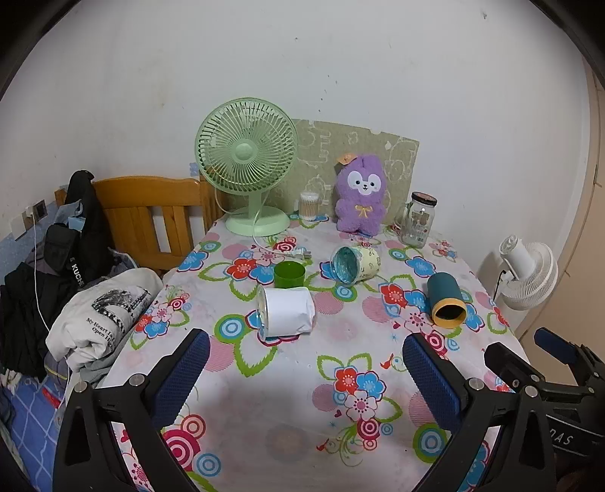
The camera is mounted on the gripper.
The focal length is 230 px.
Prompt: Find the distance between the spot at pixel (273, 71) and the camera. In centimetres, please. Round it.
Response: 47 cm

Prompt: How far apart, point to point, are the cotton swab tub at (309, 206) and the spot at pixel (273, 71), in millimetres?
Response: 415 mm

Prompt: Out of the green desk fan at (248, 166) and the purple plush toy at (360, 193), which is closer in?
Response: the green desk fan

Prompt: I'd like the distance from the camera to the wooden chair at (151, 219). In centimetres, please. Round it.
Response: 70 cm

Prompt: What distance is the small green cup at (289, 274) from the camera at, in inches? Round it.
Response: 16 in

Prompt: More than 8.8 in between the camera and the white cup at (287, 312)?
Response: yes

